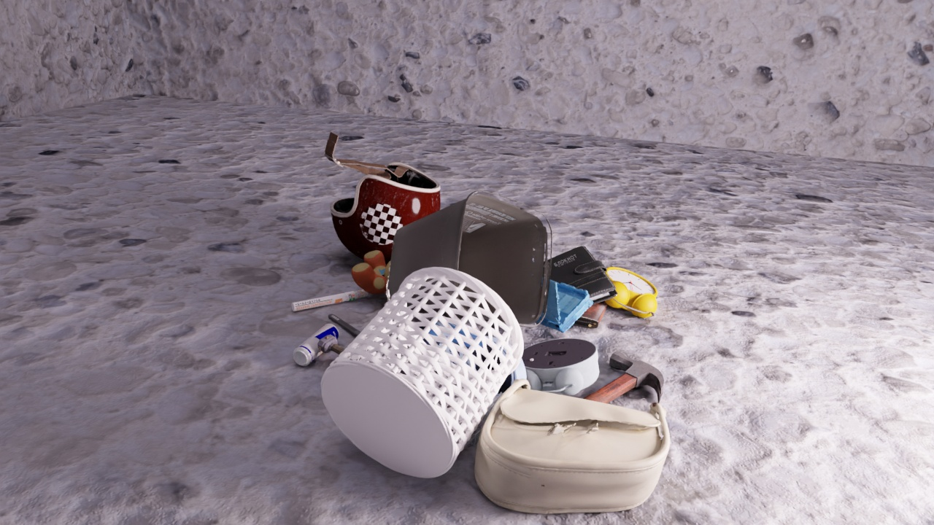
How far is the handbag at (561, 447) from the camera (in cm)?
80.7
